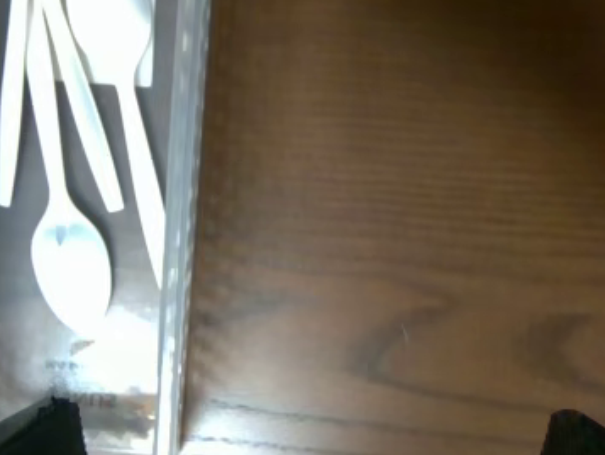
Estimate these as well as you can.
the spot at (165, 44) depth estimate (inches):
10.3
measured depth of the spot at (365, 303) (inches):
11.2
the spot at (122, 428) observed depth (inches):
11.2
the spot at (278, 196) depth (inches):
10.9
